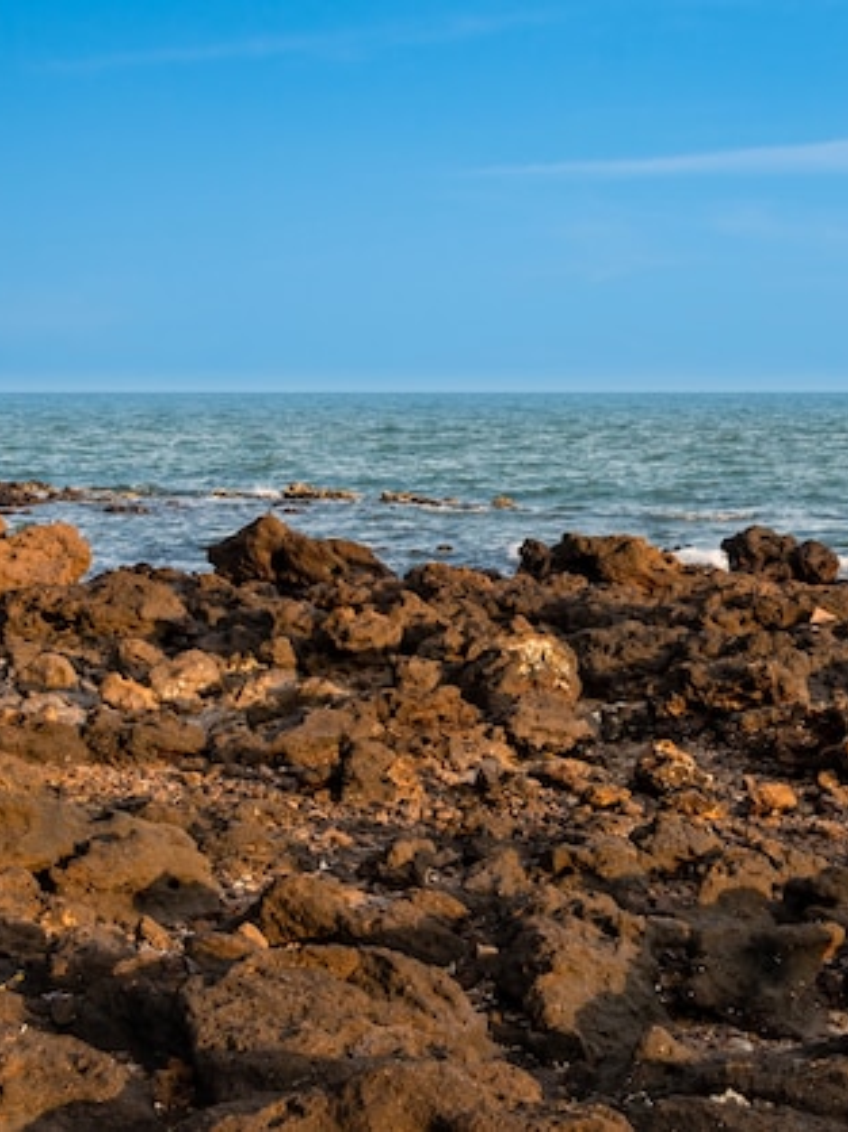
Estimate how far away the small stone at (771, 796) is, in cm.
1003.9
